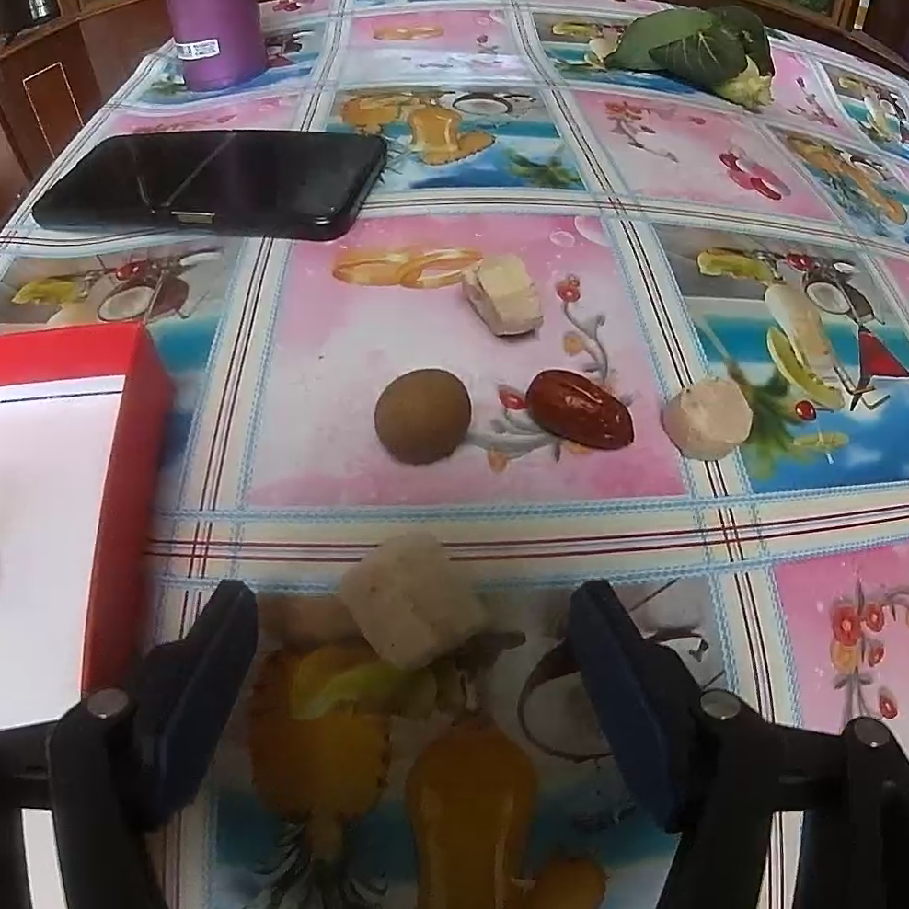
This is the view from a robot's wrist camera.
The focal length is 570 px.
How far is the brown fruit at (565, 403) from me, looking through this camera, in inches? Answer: 5.8 inches.
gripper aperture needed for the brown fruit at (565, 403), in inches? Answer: 0.7 inches.
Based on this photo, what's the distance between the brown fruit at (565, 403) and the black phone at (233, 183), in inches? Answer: 6.7 inches.
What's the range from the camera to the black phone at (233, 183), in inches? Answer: 8.6 inches.
